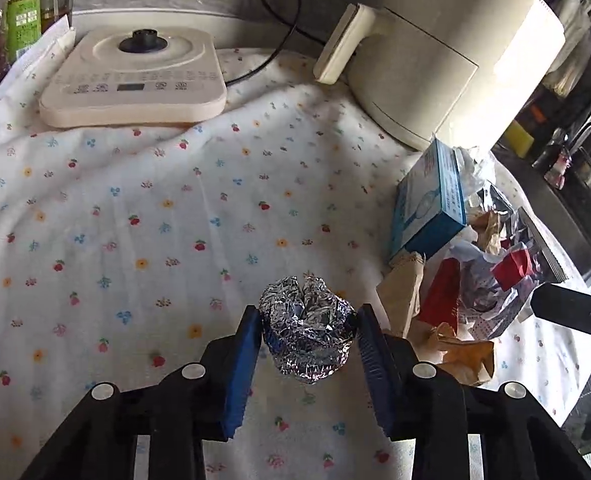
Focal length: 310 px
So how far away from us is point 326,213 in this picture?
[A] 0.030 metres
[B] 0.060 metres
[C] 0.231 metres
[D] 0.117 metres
C
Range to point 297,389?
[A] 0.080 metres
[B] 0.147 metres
B
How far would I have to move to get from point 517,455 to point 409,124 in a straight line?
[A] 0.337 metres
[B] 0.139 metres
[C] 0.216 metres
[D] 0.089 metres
A
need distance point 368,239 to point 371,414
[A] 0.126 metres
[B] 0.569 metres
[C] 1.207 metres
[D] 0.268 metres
A
